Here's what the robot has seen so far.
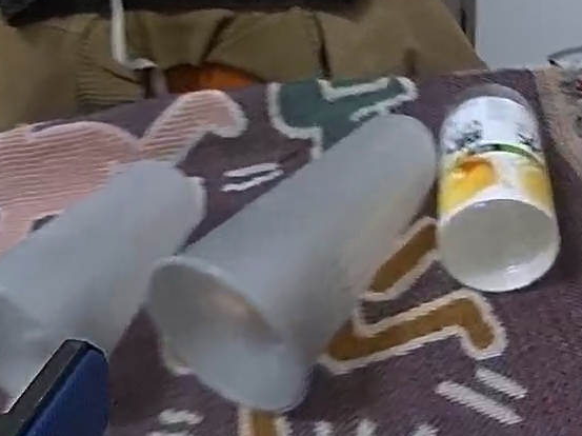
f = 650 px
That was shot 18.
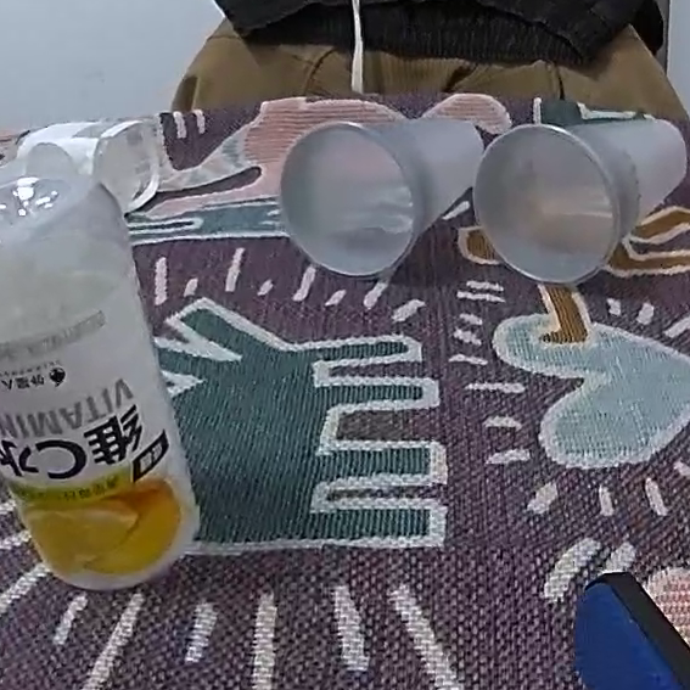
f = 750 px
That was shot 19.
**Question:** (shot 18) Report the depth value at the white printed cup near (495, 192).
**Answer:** About 0.312 metres from the camera.

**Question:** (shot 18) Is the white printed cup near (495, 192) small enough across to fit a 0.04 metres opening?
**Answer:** Nope

